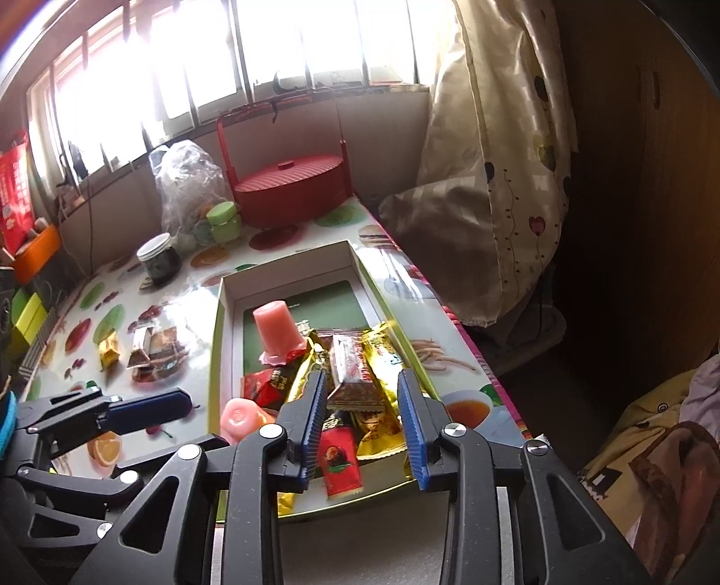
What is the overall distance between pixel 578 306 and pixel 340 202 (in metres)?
0.69

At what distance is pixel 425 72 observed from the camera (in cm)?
50.5

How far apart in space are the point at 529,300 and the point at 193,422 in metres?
0.66

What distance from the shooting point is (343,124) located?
552 mm

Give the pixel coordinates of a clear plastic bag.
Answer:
(188, 179)

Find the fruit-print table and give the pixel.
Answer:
(112, 324)

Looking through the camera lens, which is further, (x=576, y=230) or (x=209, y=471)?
(x=576, y=230)

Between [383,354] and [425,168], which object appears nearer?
[383,354]

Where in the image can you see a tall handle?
(347, 166)

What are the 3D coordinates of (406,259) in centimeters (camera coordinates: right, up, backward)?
(5.6, 5.6, -32.3)

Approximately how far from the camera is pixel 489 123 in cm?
41.7

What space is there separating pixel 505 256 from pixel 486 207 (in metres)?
0.11

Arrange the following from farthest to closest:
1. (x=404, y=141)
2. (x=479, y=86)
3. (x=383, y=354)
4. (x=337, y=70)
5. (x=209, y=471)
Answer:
(x=404, y=141) → (x=337, y=70) → (x=479, y=86) → (x=383, y=354) → (x=209, y=471)

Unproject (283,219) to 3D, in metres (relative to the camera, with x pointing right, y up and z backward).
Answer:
(-0.127, 0.145, -0.436)

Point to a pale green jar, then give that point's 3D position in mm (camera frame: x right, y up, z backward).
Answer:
(224, 221), at (-220, 139, -400)

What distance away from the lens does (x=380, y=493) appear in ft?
0.39

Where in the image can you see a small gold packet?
[109, 351]

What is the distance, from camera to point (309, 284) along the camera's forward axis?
0.30 metres

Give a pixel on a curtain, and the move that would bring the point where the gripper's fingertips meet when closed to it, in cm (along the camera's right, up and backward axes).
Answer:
(495, 158), offset (26.9, 33.1, -31.5)

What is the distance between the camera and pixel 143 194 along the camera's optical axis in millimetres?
496

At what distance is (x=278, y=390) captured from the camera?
0.627 feet

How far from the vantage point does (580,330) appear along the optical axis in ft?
1.99

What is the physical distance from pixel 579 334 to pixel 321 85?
3.125 ft
